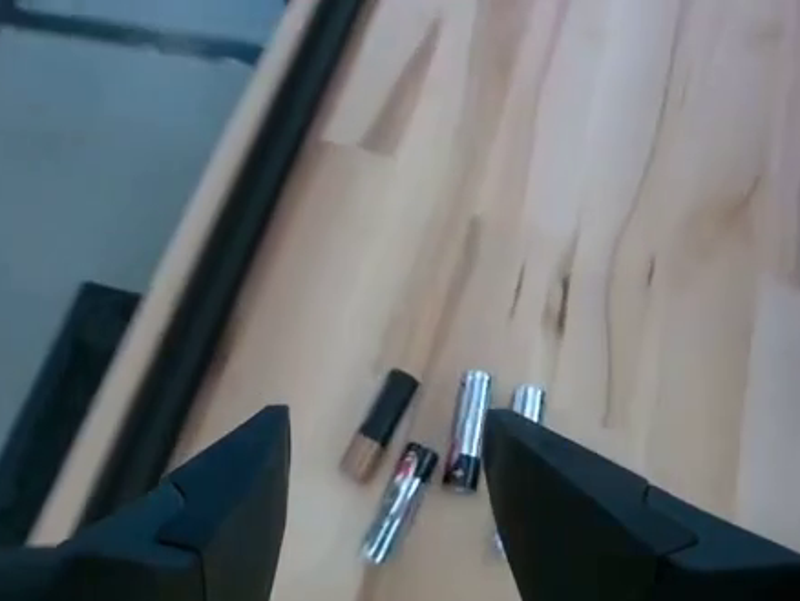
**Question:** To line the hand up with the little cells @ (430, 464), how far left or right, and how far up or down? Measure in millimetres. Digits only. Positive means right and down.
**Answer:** [28, 81]

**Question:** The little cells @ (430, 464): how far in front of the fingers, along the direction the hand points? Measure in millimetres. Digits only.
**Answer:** 121

